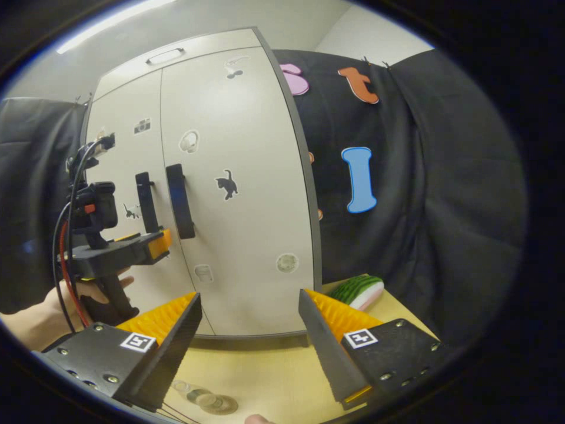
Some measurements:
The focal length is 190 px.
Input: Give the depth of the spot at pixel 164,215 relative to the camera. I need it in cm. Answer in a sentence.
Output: The spot at pixel 164,215 appears at a camera distance of 31.4 cm.
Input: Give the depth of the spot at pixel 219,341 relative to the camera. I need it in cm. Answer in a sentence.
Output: The spot at pixel 219,341 appears at a camera distance of 47.1 cm.
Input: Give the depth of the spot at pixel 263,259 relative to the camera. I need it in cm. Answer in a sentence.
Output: The spot at pixel 263,259 appears at a camera distance of 34.8 cm.
